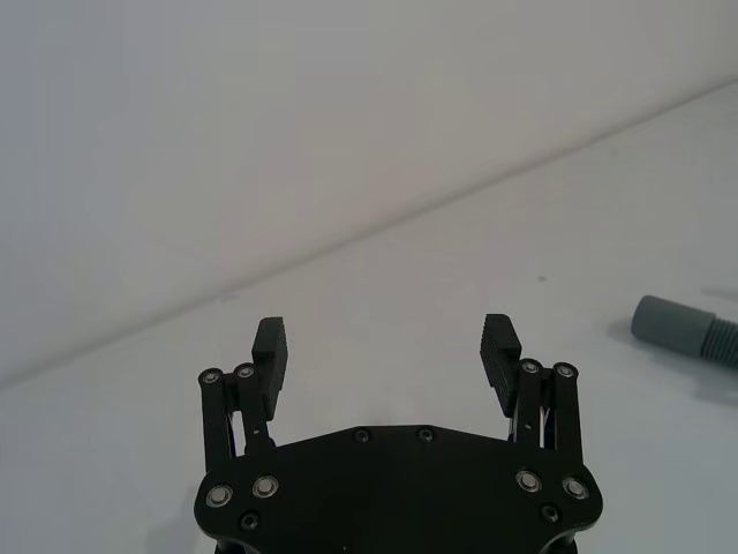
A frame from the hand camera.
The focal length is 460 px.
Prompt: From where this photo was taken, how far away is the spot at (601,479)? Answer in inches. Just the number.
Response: 8.4

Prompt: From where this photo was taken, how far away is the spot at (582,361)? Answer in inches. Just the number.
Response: 10.8

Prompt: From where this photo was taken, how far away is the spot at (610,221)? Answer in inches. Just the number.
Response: 15.9

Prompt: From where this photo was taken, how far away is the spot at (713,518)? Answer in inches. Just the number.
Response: 7.7

